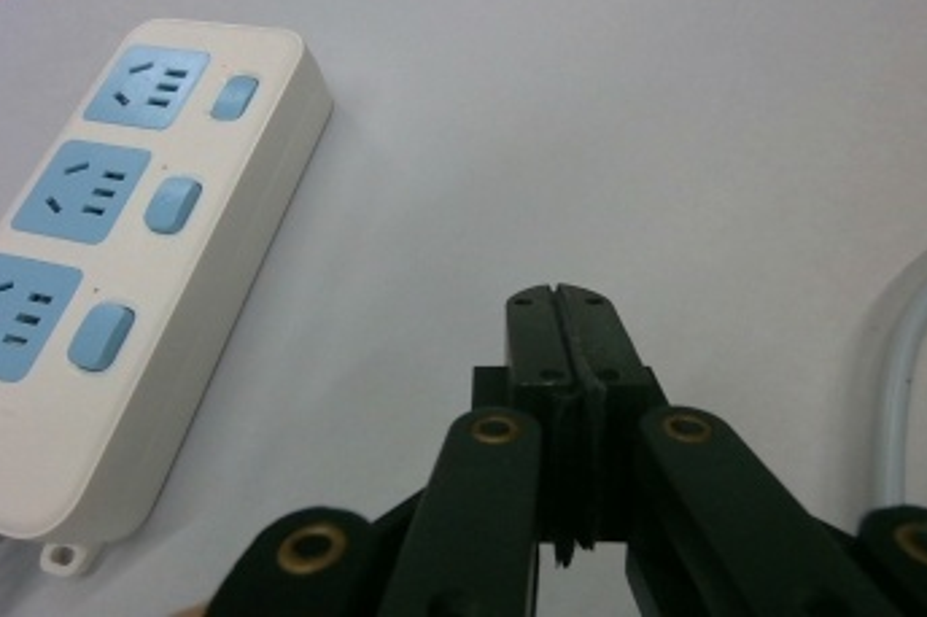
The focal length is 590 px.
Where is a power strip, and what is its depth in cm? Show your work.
Location: (98, 224)
Endpoints: (4, 222), (228, 327)
Apparent size = sqrt((228 - 4)**2 + (327 - 222)**2) = 247 px
True size ~ 7.4 cm
Depth = focal length * true size / apparent size = 590 * 7.4 / 247 = 17.7 cm
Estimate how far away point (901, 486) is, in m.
0.147
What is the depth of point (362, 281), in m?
0.188
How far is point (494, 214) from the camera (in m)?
0.194
